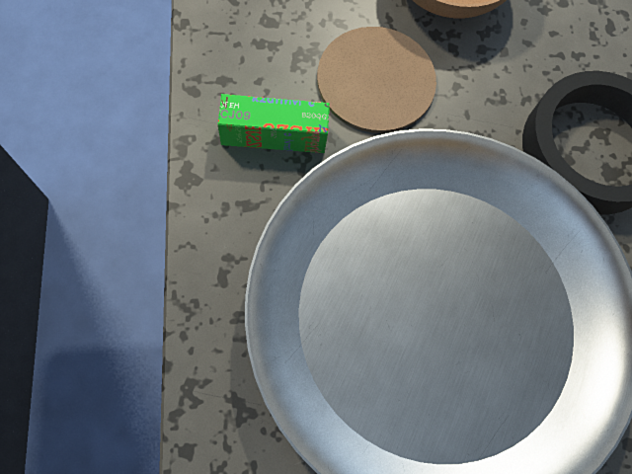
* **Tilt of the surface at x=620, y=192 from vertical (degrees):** 90 degrees
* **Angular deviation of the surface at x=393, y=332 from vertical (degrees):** 90 degrees
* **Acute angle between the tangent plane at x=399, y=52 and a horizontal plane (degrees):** 0 degrees
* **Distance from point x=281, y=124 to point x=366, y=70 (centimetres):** 9 centimeters
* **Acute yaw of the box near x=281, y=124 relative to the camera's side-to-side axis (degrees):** 3 degrees
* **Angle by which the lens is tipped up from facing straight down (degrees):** 19 degrees
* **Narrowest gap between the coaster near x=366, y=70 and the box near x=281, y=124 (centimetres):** 1 centimeter
